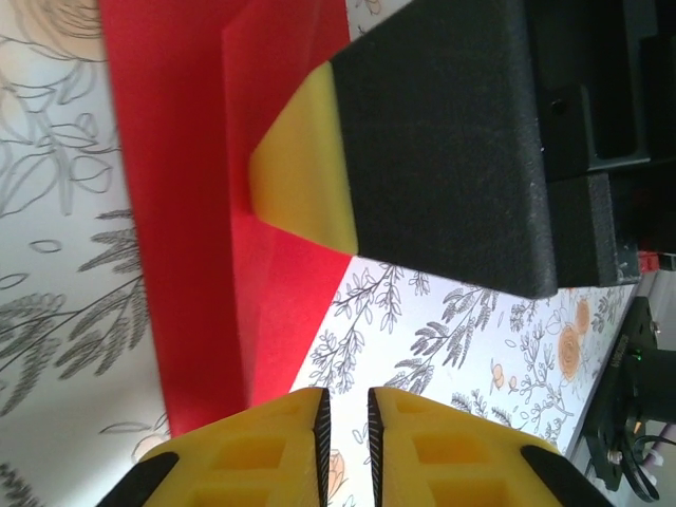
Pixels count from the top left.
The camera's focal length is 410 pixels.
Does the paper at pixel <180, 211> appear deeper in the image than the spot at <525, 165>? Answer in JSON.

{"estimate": true}

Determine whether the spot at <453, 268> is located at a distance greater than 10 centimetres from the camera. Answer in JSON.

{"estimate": false}

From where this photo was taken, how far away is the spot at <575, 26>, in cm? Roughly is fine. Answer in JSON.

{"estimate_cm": 8}

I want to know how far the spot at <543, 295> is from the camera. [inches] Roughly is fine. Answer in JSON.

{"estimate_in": 3}

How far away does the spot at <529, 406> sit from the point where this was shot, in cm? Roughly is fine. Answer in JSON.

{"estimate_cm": 25}

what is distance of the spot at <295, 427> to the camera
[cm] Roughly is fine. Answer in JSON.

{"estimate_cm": 7}

